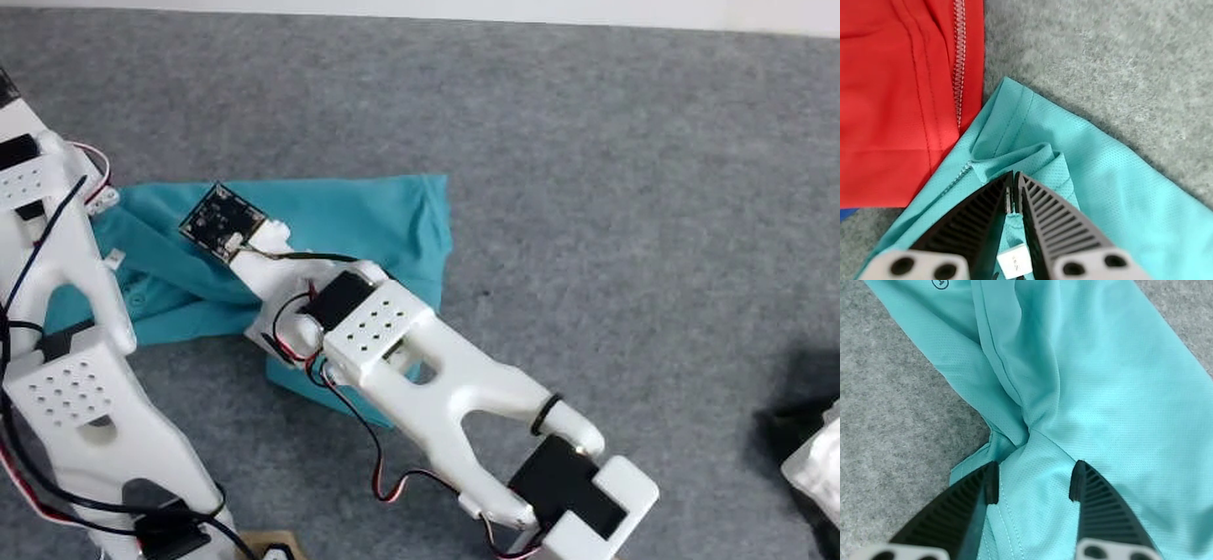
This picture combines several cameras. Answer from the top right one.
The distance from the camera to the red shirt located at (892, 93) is 14.2 centimetres.
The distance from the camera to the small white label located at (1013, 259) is 15.2 centimetres.
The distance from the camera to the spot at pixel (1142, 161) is 15.5 centimetres.
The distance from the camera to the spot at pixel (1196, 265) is 16.3 centimetres.
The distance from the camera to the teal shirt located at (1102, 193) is 15.4 centimetres.
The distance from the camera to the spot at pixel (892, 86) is 14.2 centimetres.
